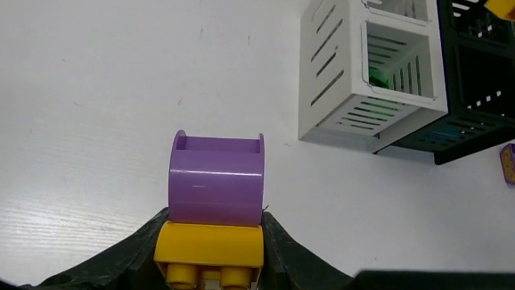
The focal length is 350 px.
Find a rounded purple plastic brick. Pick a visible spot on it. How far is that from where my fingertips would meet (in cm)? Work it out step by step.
Where the fingertips would meet: at (215, 217), depth: about 14.9 cm
Rounded purple plastic brick: at (216, 172), depth: about 11.4 cm
Forward = object depth - fingertip depth = 11.4 - 14.9 = -3.5 cm
Right of the fingertips: about 0.2 cm
Down from the fingertips: about -1.8 cm
Total distance = sqrt(forward^2 + right^2 + down^2) = sqrt((-3.5)^2 + 0.2^2 + (-1.8)^2) = 3.9 cm
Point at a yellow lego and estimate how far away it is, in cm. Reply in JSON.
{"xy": [210, 264], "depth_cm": 10.8}
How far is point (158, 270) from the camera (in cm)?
10.7
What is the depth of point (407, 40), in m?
0.373
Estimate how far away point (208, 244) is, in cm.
10.9
